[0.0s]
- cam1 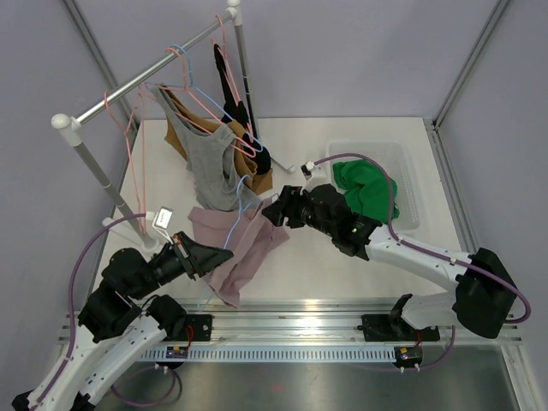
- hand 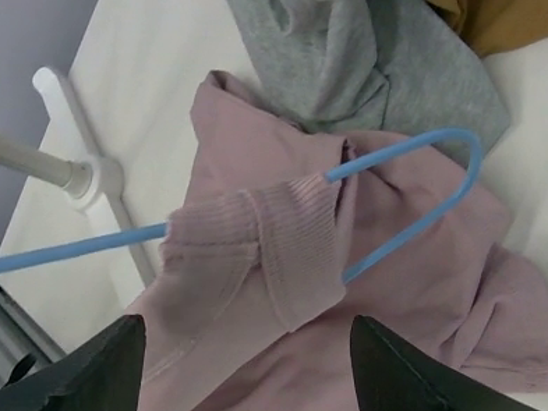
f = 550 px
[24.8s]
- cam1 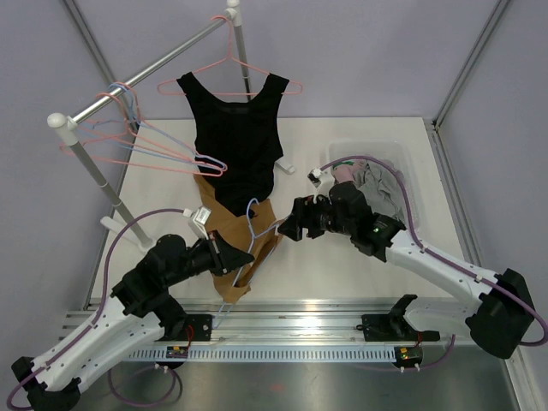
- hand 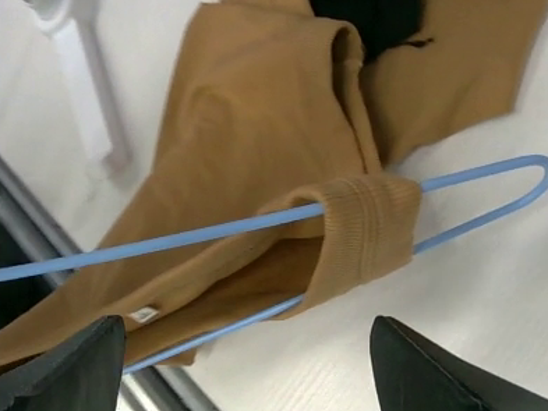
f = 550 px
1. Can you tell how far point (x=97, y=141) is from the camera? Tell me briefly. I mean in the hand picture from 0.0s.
About 56.2 centimeters.
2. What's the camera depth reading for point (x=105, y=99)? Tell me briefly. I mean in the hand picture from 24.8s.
Looks like 46.0 centimeters.
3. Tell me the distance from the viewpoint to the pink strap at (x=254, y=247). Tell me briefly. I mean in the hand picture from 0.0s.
I'd say 16.4 centimeters.
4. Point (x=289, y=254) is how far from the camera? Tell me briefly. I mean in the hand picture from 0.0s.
I'd say 17.0 centimeters.
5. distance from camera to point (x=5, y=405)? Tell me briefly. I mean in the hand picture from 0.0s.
Maybe 8.3 centimeters.
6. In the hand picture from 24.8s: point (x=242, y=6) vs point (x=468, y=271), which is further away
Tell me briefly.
I'd go with point (x=242, y=6).
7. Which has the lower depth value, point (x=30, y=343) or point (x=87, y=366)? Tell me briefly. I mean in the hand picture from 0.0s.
That would be point (x=87, y=366).
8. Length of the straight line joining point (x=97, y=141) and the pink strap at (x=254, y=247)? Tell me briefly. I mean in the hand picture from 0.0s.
Roughly 44.2 centimeters.
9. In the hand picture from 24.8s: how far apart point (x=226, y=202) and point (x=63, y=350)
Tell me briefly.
Roughly 23.2 centimeters.
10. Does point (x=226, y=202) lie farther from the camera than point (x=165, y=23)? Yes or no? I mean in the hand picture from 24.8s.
no
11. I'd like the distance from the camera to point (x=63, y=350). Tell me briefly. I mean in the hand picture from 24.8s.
That's 11.4 centimeters.
